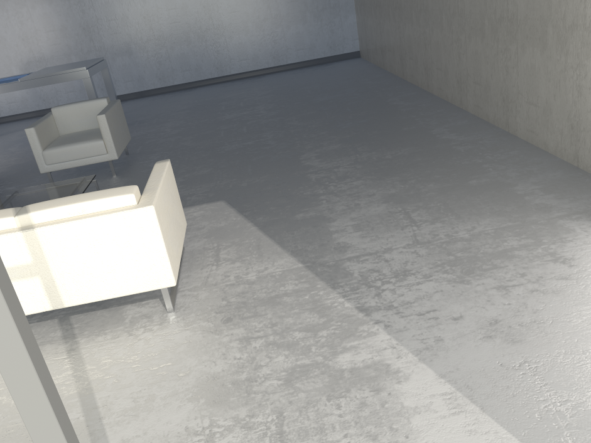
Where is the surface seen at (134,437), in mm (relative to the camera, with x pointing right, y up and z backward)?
(-600, -802, -2063)

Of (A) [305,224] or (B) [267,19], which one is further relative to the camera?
(B) [267,19]

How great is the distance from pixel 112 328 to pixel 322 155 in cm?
265

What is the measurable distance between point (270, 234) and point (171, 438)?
5.56 ft

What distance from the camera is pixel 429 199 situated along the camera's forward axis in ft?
11.9

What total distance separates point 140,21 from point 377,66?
398cm

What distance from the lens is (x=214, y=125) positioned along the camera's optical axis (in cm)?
670

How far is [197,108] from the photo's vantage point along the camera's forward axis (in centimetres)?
792

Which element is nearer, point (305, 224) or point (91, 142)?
point (305, 224)

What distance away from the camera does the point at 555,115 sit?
387cm

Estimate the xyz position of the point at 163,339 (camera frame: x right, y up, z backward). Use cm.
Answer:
(-62, -56, -263)

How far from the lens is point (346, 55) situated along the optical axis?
9.79m

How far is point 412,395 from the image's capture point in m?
2.03

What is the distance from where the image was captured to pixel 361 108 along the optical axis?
20.5ft

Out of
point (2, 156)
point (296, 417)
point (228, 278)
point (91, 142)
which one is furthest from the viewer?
point (2, 156)

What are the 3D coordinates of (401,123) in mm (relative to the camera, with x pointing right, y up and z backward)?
(1027, 957, -5435)

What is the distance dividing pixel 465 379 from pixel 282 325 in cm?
87

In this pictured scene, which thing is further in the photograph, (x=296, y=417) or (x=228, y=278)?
(x=228, y=278)

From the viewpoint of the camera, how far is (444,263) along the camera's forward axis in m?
2.85

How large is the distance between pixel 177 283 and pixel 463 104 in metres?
3.66

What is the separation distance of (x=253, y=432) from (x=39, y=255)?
4.51ft

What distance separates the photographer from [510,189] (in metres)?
3.57

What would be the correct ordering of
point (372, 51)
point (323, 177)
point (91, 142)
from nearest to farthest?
point (323, 177)
point (91, 142)
point (372, 51)
